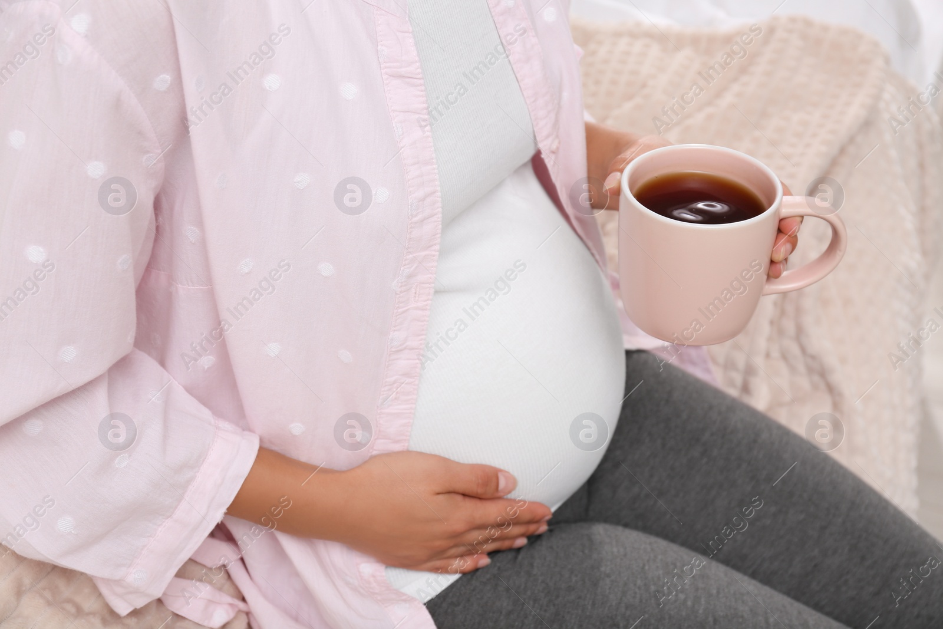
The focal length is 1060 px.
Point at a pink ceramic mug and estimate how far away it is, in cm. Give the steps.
Location: (707, 256)
Edges: (620, 282), (830, 208)
Apparent span = √((830 - 620)² + (282 - 208)²) = 223 px
Real span ≈ 11.8 cm
Distance from the camera = focal length × real span / apparent span = 1060 × 11.8 / 223 = 56.1 cm
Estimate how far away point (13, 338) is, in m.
0.510
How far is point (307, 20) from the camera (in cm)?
55.7
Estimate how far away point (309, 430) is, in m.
0.615
